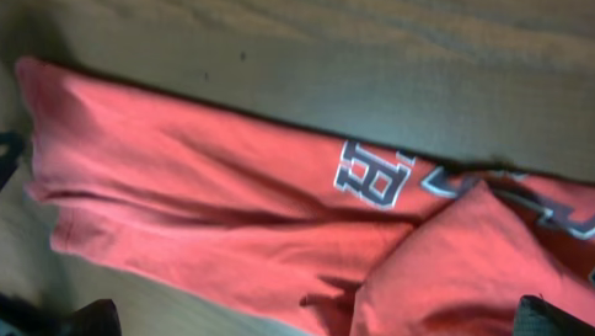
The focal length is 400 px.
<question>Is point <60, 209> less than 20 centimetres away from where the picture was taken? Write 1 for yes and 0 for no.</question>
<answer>0</answer>
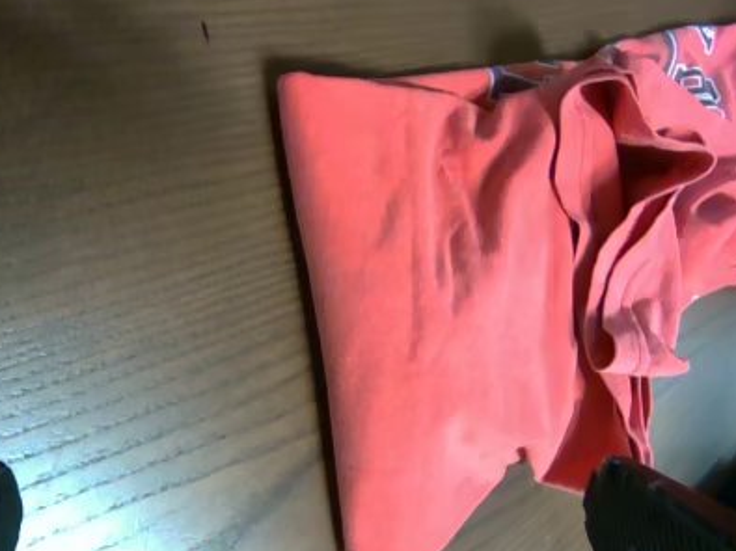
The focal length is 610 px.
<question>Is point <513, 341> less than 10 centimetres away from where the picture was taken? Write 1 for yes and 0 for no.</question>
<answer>0</answer>
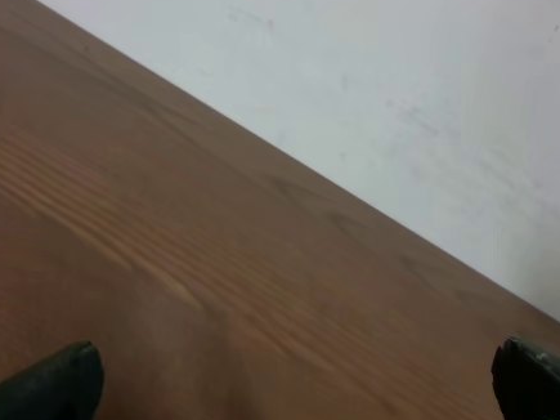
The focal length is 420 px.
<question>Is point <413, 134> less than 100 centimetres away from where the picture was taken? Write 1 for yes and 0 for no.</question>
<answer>1</answer>
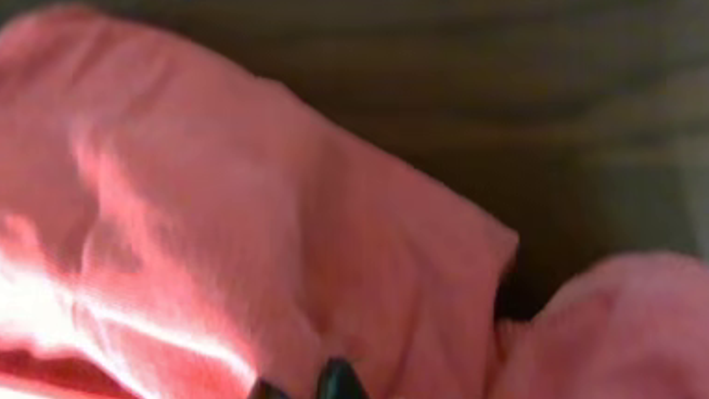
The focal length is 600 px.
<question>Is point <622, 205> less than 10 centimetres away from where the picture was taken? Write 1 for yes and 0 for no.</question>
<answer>0</answer>
